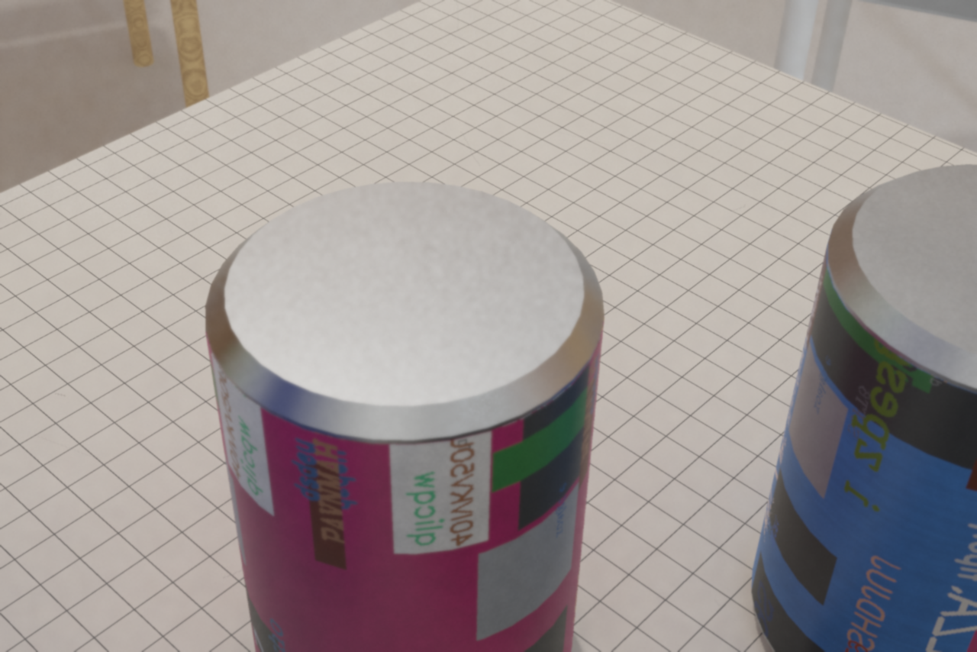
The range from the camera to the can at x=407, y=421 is 9 inches.
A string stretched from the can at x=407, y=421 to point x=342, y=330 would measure 1 inch.
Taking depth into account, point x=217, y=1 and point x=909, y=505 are 76 inches apart.
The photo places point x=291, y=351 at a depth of 9 inches.
